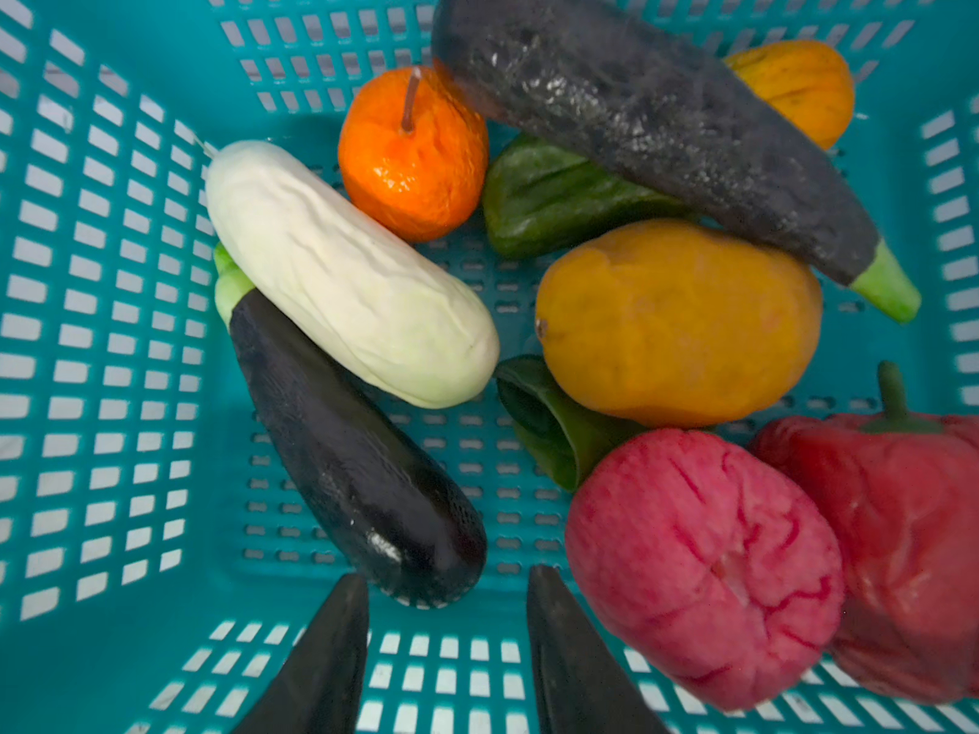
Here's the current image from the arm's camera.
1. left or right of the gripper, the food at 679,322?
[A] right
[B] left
[A] right
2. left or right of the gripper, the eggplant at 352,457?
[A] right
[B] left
[B] left
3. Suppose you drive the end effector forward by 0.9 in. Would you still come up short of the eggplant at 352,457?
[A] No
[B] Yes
[B] Yes
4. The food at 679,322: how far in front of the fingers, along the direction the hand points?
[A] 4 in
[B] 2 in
[B] 2 in
